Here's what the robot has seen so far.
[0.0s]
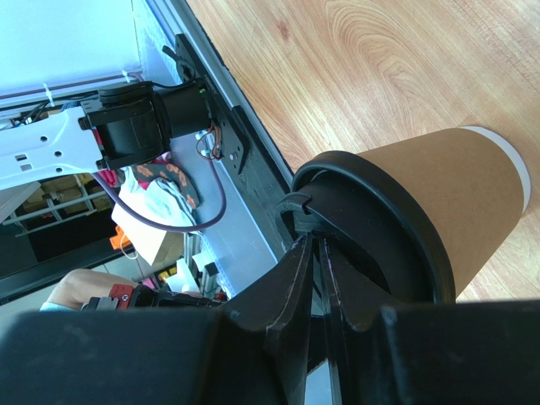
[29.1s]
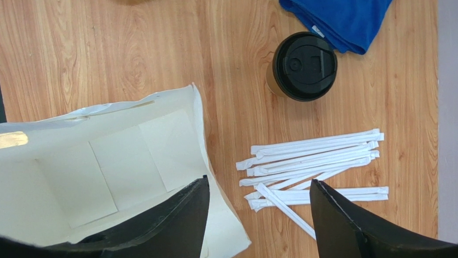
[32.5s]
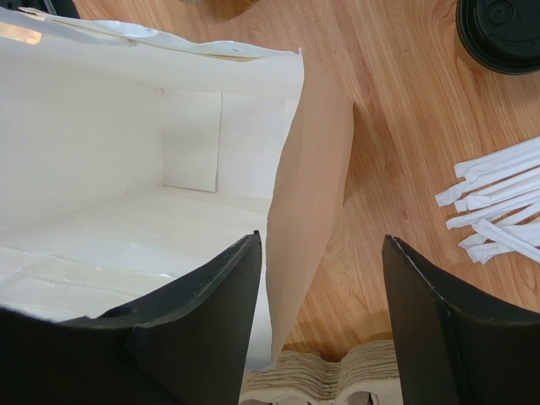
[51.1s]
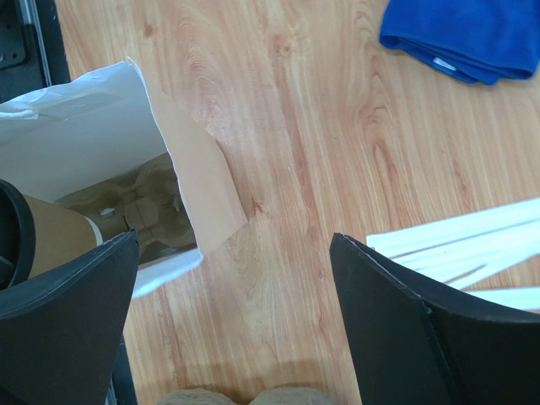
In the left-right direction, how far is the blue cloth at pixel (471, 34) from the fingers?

255 mm right

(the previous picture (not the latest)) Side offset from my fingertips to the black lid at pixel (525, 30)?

138 mm right

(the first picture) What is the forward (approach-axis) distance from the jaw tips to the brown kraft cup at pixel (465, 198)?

6 mm

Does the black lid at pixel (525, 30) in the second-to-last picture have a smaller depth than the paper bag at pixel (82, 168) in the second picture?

yes

